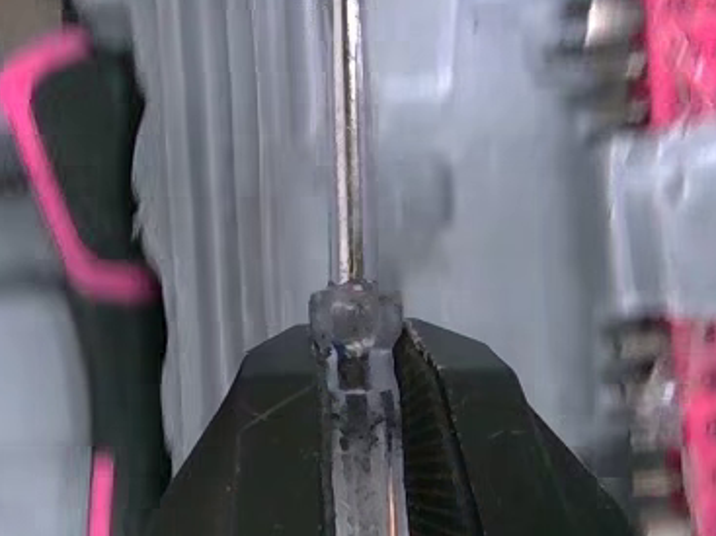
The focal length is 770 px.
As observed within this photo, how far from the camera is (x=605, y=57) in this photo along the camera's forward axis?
13.7 centimetres

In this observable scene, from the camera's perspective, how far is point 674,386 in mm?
134

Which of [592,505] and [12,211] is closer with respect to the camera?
[592,505]

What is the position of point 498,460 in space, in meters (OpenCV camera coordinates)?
(0.012, 0.017, 0.068)

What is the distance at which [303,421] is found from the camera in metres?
0.073

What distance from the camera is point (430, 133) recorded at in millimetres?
135

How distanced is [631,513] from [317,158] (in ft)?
0.267

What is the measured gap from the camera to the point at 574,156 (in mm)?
137

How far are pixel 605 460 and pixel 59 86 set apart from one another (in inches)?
4.45

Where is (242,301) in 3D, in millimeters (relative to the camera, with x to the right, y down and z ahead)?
(-19, 5, 127)

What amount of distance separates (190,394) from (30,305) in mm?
32

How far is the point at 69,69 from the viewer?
12.5 cm

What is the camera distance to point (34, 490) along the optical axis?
0.128 metres

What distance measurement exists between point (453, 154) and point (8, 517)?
100 mm

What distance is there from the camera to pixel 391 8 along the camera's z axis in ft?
0.433

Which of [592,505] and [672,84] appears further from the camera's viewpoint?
[672,84]

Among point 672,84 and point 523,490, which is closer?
point 523,490
